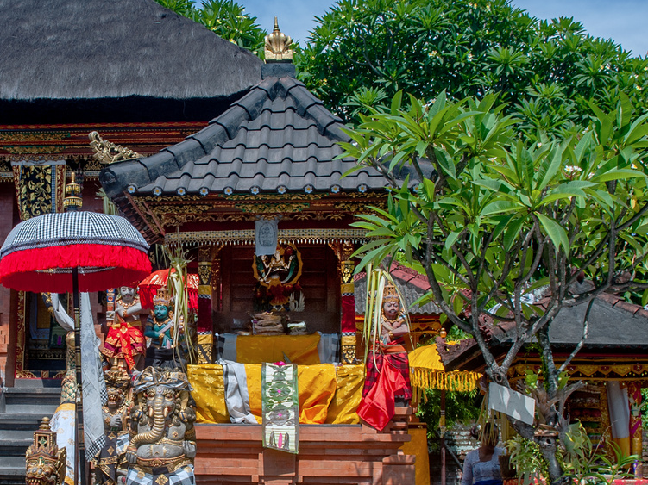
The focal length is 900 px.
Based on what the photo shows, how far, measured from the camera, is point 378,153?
6518mm

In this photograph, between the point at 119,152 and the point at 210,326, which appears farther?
the point at 119,152

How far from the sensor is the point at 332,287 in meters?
10.3

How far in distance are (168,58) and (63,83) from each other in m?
1.56

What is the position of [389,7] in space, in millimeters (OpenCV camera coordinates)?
(1333, -5050, 20228)

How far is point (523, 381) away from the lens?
9.79 metres

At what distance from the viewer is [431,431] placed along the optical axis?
17.0 meters

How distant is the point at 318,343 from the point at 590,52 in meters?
12.9

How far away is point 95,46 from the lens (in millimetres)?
13020

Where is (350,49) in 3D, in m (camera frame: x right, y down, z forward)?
(0.52, -4.24, 20.46)

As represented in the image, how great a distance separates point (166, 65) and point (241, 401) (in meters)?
5.81

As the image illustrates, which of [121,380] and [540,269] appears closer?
[540,269]

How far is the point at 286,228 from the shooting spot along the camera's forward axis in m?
9.45

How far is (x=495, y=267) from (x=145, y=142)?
7.07m

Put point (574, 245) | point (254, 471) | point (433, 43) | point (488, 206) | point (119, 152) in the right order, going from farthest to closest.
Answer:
point (433, 43), point (119, 152), point (254, 471), point (574, 245), point (488, 206)

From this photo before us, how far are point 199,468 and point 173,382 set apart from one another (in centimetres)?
128

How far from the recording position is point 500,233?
19.4 feet

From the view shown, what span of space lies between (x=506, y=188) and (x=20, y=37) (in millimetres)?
9753

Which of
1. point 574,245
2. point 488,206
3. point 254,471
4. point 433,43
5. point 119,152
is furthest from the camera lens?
point 433,43

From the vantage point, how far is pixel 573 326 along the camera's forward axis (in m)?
10.7

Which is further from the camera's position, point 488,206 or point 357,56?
point 357,56

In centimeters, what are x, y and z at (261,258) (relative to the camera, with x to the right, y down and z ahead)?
(-69, 18, 973)

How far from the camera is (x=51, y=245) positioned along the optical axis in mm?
6906
